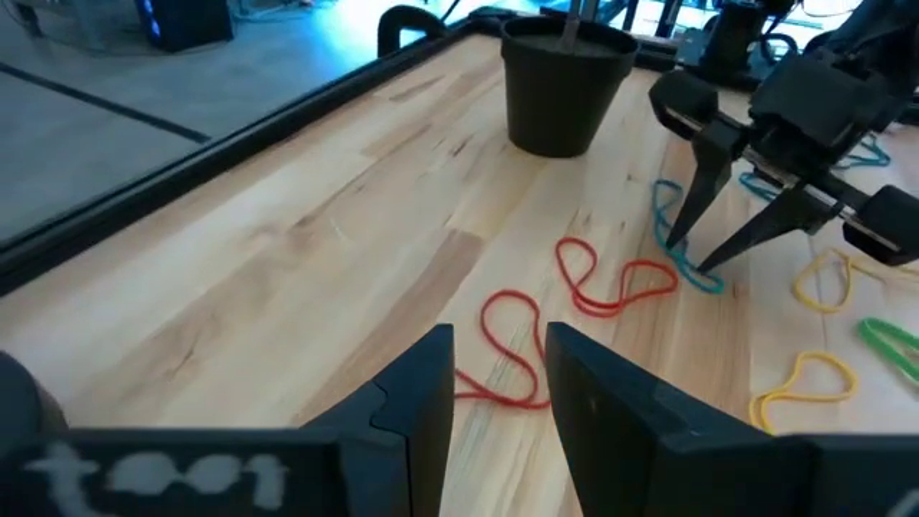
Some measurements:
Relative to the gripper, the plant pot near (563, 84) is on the right.
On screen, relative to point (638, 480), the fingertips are higher.
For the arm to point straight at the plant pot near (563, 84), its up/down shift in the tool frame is 64 mm up.
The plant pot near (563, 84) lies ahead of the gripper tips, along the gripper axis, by 317 mm.
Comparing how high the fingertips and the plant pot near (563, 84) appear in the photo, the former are lower.
